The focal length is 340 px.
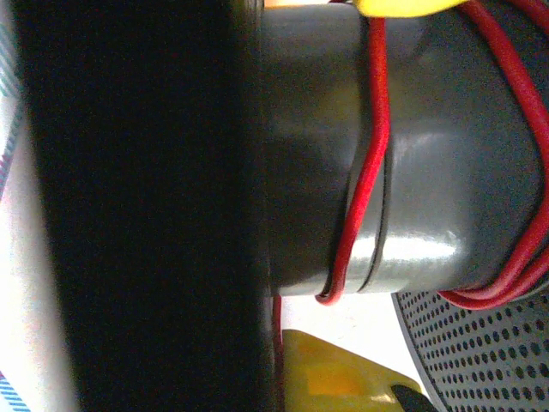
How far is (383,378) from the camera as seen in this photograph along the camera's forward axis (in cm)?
6.2

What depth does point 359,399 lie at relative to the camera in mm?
60

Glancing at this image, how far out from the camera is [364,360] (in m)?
0.069

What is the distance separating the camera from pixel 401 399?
55 mm

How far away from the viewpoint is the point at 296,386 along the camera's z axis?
6.2 cm

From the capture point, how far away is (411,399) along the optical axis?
5.6cm
